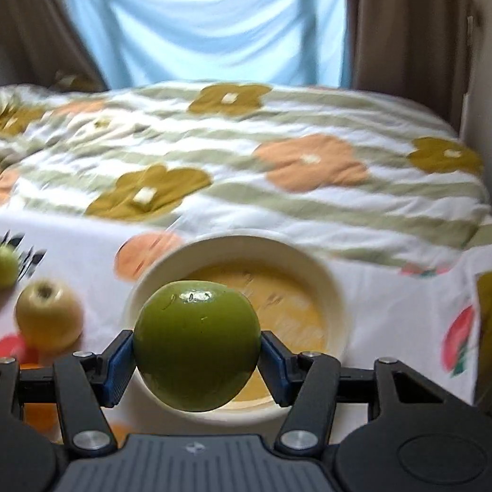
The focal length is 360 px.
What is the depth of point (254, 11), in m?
1.21
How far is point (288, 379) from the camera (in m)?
0.09
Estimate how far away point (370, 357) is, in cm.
27.2
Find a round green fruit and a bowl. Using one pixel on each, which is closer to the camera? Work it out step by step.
Round green fruit: pixel (195, 331), depth ≈ 11.5 cm
Bowl: pixel (264, 250), depth ≈ 35.2 cm
Compare the depths: 11.5 < 35.2
Closer to the camera: round green fruit
